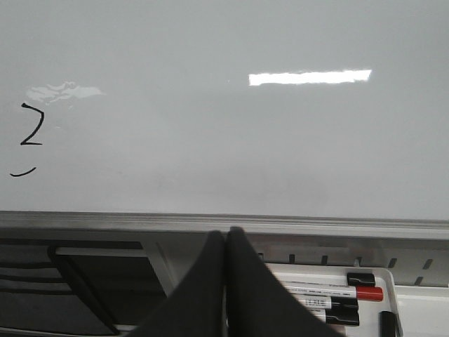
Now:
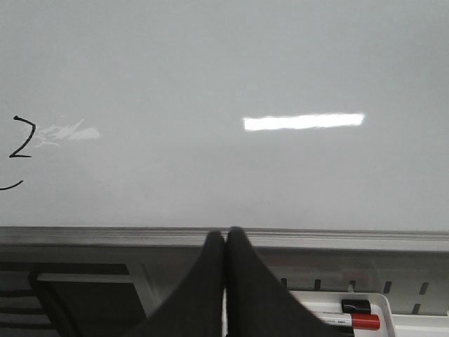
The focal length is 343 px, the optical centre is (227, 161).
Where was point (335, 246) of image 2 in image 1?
[344, 233]
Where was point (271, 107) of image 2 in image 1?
[283, 96]
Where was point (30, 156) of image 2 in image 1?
[41, 143]
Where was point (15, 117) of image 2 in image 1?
[23, 104]
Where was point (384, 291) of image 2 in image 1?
[389, 266]
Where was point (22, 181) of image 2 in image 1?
[35, 168]
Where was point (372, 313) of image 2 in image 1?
[376, 286]
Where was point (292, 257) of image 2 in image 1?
[302, 241]
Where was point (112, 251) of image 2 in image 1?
[127, 234]
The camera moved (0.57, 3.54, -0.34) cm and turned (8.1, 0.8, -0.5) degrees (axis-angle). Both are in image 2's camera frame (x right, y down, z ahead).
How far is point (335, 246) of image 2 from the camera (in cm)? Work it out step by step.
Match in image 1: (344, 233)
Lens distortion: small
With the camera's turn undone = (344, 233) rotated by (-8.1, -0.8, 0.5) degrees = (343, 286)
Shift in y = 286 - 246 = 40 px
Pixels from centre = 286 - 161 = 125 px
Depth = (focal length · move down - pixels from centre · move ahead) / shift = (343 · 3.54 - 125 · (-0.34)) / 40 = (1214.22 - (-42.5)) / 40 = 1256.72 / 40 = 31.4 cm
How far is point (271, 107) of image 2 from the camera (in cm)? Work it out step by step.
Match in image 1: (283, 96)
Lens distortion: small
With the camera's turn undone = (283, 96) rotated by (-8.1, -0.8, 0.5) degrees = (278, 146)
Shift in y = 146 - 107 = 39 px
Pixels from centre = 146 - 161 = -15 px
Depth = (focal length · move down - pixels from centre · move ahead) / shift = (343 · 3.54 - (-15) · (-0.34)) / 39 = (1214.22 - 5.1) / 39 = 1209.12 / 39 = 31.0 cm
